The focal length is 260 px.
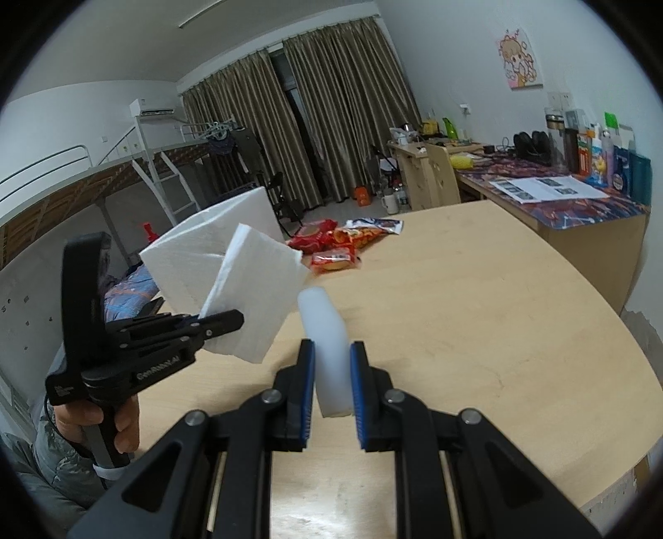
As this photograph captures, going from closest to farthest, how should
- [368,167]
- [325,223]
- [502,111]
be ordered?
[325,223] → [502,111] → [368,167]

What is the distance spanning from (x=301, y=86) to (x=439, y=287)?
3.708 meters

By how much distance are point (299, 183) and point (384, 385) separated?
12.567ft

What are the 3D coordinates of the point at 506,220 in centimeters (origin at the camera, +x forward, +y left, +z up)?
(39.1, -33.4, 11.7)

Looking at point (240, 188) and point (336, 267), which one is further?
point (240, 188)

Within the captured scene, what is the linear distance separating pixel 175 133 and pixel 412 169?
11.264ft

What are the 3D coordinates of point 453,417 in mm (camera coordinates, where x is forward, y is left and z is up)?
(70, -41, -46)

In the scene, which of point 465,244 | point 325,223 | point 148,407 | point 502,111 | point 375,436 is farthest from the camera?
point 502,111

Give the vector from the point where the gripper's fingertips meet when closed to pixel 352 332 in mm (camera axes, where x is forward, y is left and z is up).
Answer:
(155, -22, -21)

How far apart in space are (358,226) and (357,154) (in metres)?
3.276

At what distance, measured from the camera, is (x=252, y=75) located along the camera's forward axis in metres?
2.653

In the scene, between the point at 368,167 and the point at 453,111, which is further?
the point at 368,167

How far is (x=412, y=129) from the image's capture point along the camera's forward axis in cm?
269.1

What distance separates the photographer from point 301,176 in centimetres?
351.7

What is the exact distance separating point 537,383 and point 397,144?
9.285 ft

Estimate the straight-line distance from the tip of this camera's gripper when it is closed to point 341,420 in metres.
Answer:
0.105

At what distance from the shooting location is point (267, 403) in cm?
7.5

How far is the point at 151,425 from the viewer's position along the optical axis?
0.736ft

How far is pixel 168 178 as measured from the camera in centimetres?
161.4

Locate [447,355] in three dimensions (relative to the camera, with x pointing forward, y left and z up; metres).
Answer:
(0.217, -0.110, -0.070)

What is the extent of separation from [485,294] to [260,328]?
0.254 m

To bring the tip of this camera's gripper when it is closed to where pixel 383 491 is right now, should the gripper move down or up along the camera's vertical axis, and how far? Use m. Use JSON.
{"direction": "down", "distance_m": 0.111}

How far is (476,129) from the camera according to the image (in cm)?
139.2

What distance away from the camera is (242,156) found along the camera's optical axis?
116.68 inches

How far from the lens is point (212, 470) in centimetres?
5.7

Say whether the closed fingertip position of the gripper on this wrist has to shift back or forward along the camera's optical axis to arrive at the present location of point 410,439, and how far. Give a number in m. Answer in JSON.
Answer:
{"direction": "back", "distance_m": 0.071}
